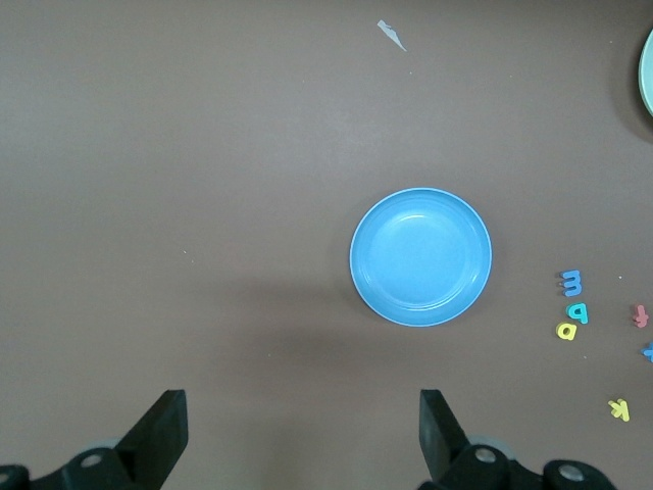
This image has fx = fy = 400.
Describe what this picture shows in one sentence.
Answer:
A round blue plate sits on a plain grayish-brown surface, with small colorful letter-shaped pieces to its right and dark gripper fingers at the bottom edge.
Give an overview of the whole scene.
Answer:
A plain grayish-brown surface holds a round blue plate near the middle and a scatter of small blue, teal, yellow and pinkish-red pieces, several shaped like letters, on the right. Part of a pale aqua rounded object shows at the upper right edge, and a small light-colored scrap lies near the top. Two black gripper fingers reach in from the bottom.
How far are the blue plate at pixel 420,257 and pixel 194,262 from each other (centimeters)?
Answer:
33.4 centimetres
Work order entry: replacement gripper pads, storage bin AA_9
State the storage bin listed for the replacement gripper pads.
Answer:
Bin AA_9
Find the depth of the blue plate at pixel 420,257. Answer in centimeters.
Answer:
56.7 centimetres
